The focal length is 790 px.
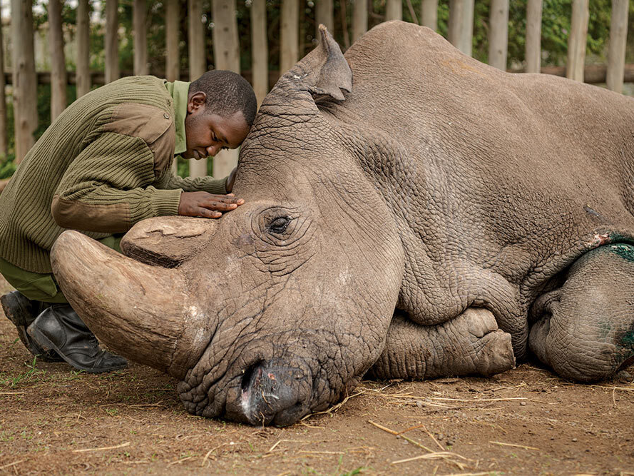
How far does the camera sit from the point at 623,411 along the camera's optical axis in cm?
308

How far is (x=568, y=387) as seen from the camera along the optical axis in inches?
134

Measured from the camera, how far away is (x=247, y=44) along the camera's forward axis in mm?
9904

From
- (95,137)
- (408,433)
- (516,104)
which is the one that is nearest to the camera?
(408,433)

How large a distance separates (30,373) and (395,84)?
222cm

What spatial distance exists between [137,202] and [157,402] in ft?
2.66

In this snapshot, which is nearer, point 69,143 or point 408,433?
point 408,433

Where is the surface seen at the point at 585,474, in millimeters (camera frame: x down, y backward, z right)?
(714, -2385, 811)

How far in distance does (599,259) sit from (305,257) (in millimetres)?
1431

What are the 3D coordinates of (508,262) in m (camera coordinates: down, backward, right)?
(0.11, -3.60, 0.87)

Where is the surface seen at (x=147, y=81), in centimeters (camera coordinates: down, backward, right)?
(-71, -356, -76)

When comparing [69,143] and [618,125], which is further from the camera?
[618,125]

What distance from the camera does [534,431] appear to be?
2.82 meters

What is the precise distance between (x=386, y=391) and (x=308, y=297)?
0.65m

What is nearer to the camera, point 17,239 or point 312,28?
point 17,239

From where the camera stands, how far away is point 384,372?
3.42 m

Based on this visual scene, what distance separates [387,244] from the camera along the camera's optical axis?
326 centimetres

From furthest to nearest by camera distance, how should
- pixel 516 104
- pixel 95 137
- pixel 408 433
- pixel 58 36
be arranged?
pixel 58 36 → pixel 516 104 → pixel 95 137 → pixel 408 433

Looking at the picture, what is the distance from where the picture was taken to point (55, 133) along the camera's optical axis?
362cm

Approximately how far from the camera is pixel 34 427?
2.86 m

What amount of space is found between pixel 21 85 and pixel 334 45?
7.10 metres

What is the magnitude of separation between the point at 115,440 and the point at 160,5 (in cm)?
836

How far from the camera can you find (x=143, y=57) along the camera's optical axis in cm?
874
